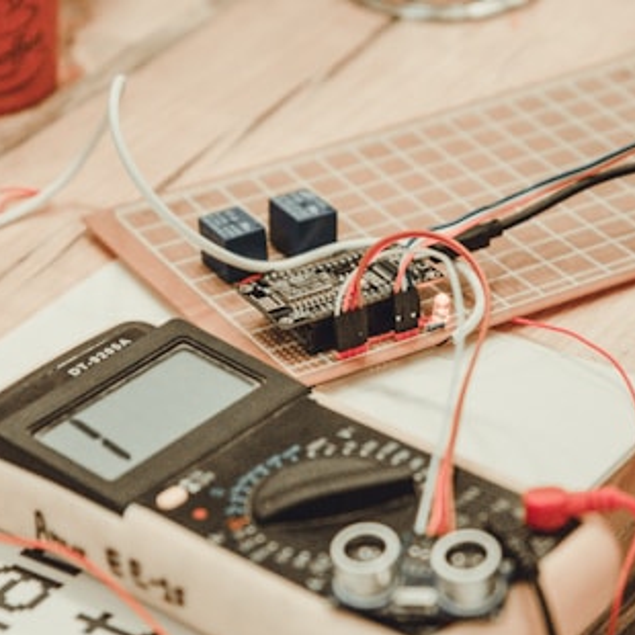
Operator: In the actual world, the multimeter lcd screen at x=146, y=412 is how far from the spot at pixel x=105, y=486?
Robot: 3.4cm
Operator: Let me know whether the multimeter lcd screen at x=146, y=412 is farther from the camera than 30cm. Answer yes or no.
Robot: Yes
Operator: How far does the camera sit from the spot at pixel x=105, y=486?
Robot: The spot at pixel x=105, y=486 sits about 51.2cm away.
Operator: The spot at pixel x=128, y=357 and the spot at pixel x=394, y=570: which one is nearer to the camera?
Robot: The nearer one is the spot at pixel x=394, y=570.
Operator: Quick one: depth of the spot at pixel x=35, y=511?
Robot: I'd estimate 52.3cm.
